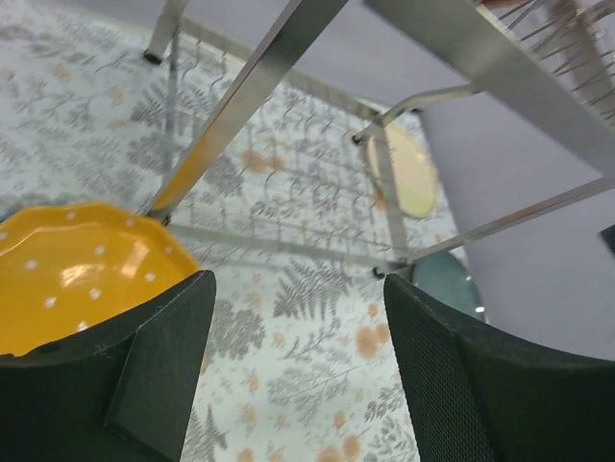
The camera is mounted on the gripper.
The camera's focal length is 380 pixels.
Q: What is the depth value of point (456, 218)? Answer in a sentence.
A: It's about 87.2 centimeters away.
Q: What is the depth value of point (114, 16)? Answer in a sentence.
A: It's about 49.3 centimeters away.
Q: What is the depth value of point (390, 365)? Answer in a sentence.
A: It's about 57.1 centimeters away.
